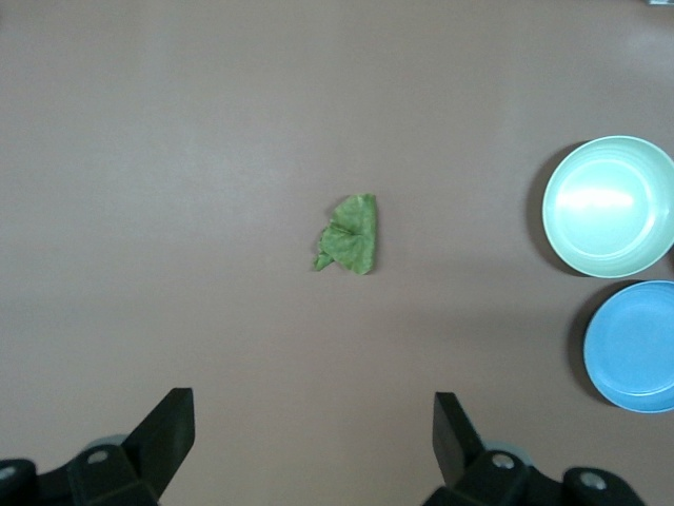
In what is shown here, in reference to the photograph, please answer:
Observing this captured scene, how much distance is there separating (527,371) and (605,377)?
0.372 ft

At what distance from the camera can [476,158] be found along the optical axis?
0.59 metres

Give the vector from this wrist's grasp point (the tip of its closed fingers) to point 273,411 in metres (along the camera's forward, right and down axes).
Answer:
(0.464, -0.093, 0.175)

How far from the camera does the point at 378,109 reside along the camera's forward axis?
1.918 ft

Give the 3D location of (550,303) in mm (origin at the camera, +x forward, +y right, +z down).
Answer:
(605, 313, 68)

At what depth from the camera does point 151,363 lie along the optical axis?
625 millimetres

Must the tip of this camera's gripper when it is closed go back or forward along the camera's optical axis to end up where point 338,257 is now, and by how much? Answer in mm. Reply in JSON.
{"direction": "forward", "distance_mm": 423}

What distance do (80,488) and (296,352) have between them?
1.749ft

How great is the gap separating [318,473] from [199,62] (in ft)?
2.11

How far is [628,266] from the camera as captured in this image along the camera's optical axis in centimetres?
58.3

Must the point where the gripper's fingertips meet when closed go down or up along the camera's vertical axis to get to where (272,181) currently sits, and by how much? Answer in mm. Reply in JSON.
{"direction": "up", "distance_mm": 173}

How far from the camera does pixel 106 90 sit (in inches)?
23.19

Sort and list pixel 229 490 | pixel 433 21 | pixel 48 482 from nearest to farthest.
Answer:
1. pixel 48 482
2. pixel 433 21
3. pixel 229 490

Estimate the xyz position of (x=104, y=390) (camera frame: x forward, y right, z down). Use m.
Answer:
(0.630, -0.367, 0.207)

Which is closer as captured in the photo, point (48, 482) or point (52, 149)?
point (48, 482)

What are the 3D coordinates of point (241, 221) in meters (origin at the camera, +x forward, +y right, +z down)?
(0.603, -0.146, -0.053)

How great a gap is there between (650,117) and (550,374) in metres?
0.40

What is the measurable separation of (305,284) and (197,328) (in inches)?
7.06

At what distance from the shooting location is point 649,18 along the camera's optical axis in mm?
567

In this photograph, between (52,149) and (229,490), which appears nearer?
(52,149)

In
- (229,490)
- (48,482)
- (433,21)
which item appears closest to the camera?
(48,482)

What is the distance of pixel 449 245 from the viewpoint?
0.60 m

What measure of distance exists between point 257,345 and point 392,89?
425 mm

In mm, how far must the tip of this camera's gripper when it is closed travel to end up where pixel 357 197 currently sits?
438

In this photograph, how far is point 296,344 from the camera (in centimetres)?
61.8

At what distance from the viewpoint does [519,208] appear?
59.4 centimetres
